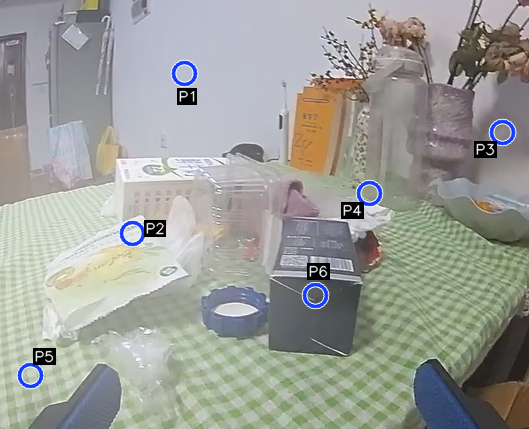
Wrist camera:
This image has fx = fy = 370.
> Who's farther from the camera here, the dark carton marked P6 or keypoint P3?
keypoint P3
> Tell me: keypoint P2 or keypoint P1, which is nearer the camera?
keypoint P2
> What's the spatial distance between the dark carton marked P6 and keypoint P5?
212 mm
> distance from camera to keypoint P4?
639 mm
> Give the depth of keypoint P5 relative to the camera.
203 mm
